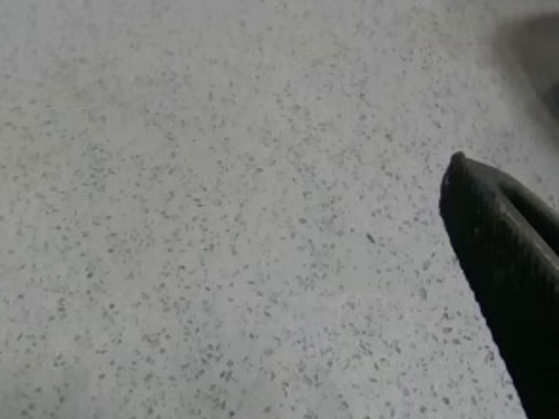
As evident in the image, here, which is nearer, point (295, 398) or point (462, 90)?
point (295, 398)

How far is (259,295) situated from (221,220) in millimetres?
53

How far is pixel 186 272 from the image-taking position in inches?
12.57

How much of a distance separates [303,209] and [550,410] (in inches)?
10.48

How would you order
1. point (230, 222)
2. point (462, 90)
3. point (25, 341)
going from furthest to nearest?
1. point (462, 90)
2. point (230, 222)
3. point (25, 341)

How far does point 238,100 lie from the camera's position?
42.6 cm

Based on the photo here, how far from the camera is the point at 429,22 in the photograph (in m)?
0.520

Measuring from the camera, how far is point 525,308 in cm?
10.3

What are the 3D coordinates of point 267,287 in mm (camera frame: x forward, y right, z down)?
(319, -7, 40)

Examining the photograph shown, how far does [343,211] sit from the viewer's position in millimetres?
363

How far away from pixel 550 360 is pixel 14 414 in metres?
0.229

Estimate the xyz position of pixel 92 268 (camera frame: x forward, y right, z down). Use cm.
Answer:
(31.3, -9.8, 3.1)

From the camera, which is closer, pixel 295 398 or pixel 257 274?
pixel 295 398

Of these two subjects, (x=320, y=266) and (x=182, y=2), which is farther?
(x=182, y=2)

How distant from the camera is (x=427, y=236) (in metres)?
0.358

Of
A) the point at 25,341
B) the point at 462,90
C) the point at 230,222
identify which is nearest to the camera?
the point at 25,341

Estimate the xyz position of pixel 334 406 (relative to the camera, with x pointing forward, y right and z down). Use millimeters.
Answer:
(280, 22, 86)

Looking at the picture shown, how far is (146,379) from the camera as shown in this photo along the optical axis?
27.4 centimetres

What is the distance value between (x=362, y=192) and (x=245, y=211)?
0.071m

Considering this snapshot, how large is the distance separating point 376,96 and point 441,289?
0.530 feet

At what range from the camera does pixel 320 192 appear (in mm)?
373

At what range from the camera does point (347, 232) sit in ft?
1.158

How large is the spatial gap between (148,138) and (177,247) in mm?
93
